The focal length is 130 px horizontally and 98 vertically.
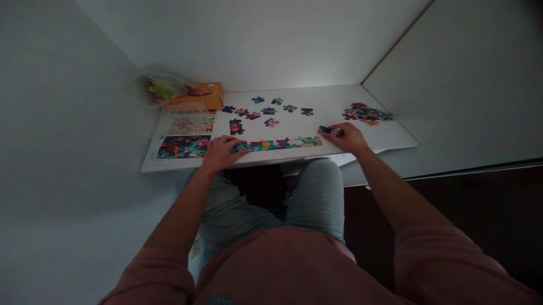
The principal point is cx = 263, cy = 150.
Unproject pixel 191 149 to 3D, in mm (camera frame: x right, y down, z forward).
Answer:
(-231, -6, 423)

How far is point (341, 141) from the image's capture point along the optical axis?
40.7cm

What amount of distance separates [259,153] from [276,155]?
55 mm

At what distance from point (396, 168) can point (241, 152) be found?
0.538m

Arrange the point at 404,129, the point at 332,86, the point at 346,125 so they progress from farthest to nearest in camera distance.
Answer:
the point at 332,86 > the point at 404,129 > the point at 346,125

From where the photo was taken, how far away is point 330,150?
425 millimetres

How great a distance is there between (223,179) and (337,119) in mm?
532

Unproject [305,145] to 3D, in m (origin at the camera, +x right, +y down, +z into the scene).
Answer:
(0.139, -0.024, 0.431)

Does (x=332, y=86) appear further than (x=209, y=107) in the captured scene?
Yes

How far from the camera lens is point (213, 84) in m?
0.515

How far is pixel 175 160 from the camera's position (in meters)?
0.407

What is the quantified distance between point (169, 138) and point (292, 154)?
42.3cm

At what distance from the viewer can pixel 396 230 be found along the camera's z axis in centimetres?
26.0

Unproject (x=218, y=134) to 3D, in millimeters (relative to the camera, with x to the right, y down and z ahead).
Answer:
(-158, -76, 461)

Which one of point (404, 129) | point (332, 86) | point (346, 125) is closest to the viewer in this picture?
point (346, 125)

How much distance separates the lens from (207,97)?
0.477 m

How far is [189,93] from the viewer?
1.586 ft

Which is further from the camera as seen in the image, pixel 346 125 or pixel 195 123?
pixel 195 123

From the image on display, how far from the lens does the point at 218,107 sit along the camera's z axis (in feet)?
1.684

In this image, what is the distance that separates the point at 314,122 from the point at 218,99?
1.237 feet

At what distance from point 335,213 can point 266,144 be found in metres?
0.359

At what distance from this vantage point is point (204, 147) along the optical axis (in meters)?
0.425
